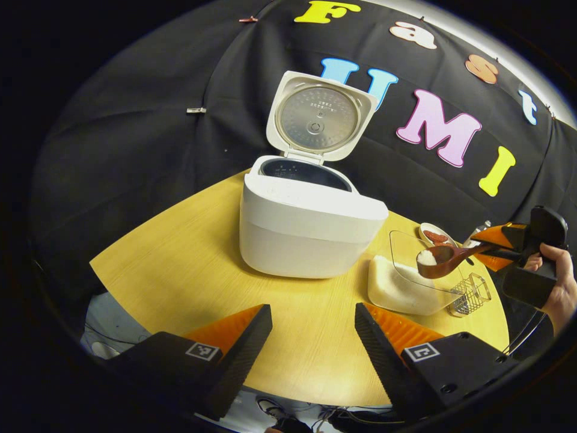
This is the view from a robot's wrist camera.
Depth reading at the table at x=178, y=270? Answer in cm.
29.7 centimetres
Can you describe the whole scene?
A white rice cooker with its lid up stands on a light wooden table, in front of a black cloth decorated with colorful letters. On the right, a hand holds a dark device with orange parts that grips a brown wooden spoon above a pale container, with a small bowl and a wire basket nearby. The two jaws of the camera's own gripper reach in from the bottom.
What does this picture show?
It shows a fisheye view of a tabletop with an open white rice cooker, while a hand-held gripper on the right holds a wooden spoon over a pale container.
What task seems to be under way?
Scooping or serving food, probably rice.
